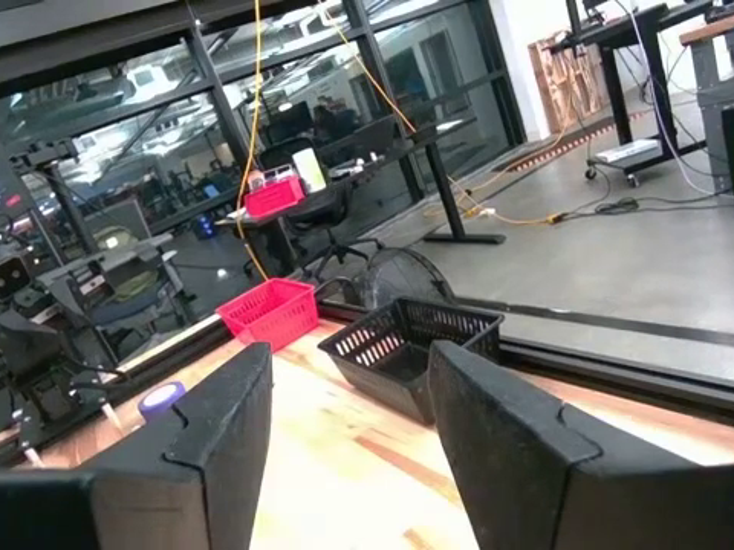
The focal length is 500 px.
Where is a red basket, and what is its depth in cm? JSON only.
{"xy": [279, 196], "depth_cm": 256.7}
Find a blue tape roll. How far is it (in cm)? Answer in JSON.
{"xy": [153, 399], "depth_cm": 62.4}
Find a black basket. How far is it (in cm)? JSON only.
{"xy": [378, 349], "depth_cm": 52.8}
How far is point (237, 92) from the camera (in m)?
4.165
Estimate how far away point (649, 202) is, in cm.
286.1
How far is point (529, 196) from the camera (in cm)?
389.6
